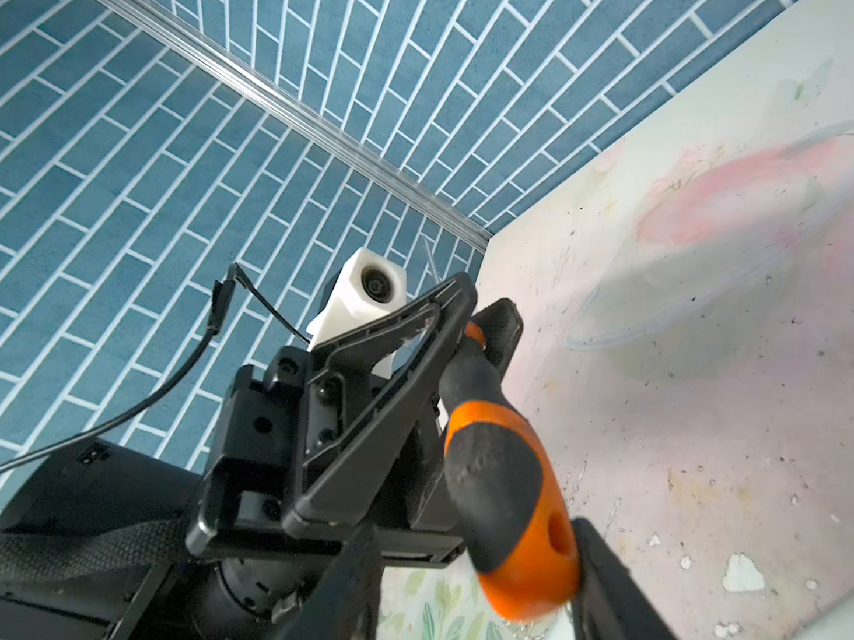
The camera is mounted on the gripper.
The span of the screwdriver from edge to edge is 23 millimetres.
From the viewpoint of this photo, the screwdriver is 79 millimetres away.
